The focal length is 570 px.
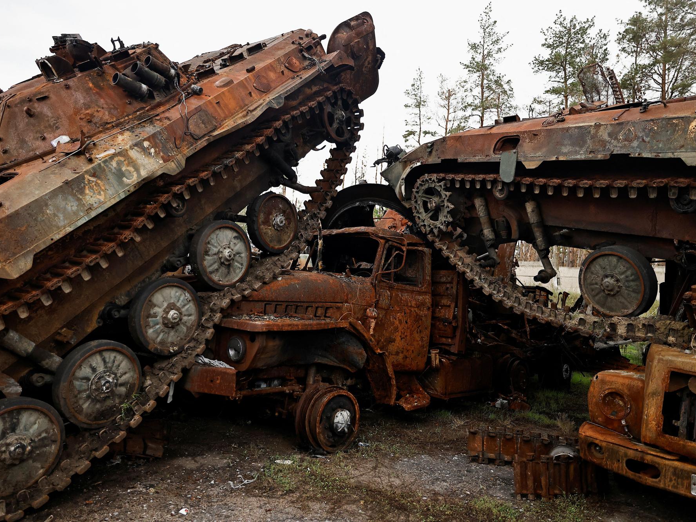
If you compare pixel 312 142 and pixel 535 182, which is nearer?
pixel 535 182

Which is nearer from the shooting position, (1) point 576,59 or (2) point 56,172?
(2) point 56,172

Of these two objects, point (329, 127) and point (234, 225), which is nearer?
point (234, 225)

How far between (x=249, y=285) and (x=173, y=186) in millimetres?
1385

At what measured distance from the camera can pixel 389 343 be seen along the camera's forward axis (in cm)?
747

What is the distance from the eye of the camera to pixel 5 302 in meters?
4.67

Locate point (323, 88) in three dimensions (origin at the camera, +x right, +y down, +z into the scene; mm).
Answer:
(-352, -2456, 8067)

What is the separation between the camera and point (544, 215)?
23.8 ft

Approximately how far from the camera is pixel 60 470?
187 inches

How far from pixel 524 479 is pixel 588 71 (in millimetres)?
5732

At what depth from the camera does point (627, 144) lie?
595 centimetres

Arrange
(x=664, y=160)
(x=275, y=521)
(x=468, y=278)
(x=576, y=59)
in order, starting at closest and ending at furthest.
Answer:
1. (x=275, y=521)
2. (x=664, y=160)
3. (x=468, y=278)
4. (x=576, y=59)

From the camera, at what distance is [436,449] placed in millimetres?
6708

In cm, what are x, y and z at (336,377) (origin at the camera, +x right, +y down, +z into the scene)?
(-14, 146, 710)

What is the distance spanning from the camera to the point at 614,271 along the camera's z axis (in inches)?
246

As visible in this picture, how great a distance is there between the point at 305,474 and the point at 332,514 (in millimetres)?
834

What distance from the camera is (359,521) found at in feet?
15.3

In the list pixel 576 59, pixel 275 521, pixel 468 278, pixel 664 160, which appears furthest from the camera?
pixel 576 59

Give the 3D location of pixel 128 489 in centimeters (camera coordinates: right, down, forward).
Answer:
(-199, 206, 510)

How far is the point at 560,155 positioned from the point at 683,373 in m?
2.95

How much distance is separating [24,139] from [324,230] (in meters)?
4.09

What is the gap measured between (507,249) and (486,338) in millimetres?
1480

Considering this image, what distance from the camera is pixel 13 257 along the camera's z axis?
457 cm
